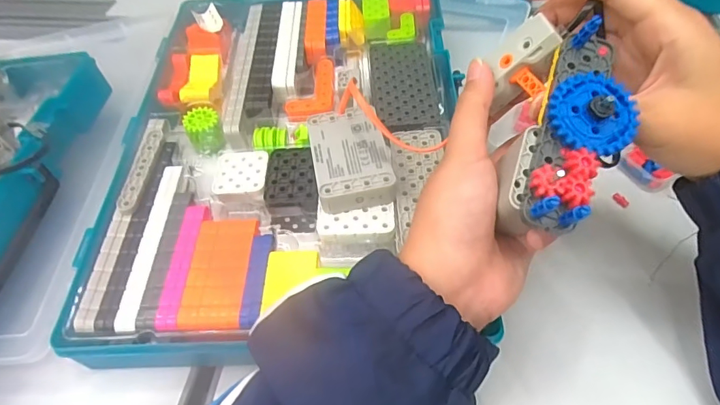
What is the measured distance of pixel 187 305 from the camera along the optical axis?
272 mm

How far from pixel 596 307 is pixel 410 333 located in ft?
0.552

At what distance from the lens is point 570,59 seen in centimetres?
22.5

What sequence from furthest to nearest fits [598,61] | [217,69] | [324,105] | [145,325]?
1. [217,69]
2. [324,105]
3. [145,325]
4. [598,61]

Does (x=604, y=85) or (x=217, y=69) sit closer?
(x=604, y=85)

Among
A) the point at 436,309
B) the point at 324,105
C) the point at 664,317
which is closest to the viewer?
the point at 436,309

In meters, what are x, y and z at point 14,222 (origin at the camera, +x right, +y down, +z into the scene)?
(-0.235, 0.014, 0.315)

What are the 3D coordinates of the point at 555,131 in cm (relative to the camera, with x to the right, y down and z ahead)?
(8.9, -3.2, 21.1)

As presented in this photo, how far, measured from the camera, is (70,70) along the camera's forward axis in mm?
384

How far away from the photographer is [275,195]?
0.319 metres

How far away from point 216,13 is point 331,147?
0.790 feet

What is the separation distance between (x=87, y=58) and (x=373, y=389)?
1.230 ft

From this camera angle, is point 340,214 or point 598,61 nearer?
point 598,61

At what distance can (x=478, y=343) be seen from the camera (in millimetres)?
208

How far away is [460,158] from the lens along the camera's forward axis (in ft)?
0.766

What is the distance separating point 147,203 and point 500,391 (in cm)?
25.9

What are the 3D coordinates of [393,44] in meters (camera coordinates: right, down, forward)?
(0.030, -0.142, 0.417)

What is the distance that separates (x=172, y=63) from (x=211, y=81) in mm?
47

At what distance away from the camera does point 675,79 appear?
221mm

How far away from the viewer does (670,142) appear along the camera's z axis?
0.222 metres

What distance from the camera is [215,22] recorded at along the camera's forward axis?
1.474 feet

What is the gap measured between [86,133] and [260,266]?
0.224 m

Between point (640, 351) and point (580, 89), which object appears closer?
point (580, 89)
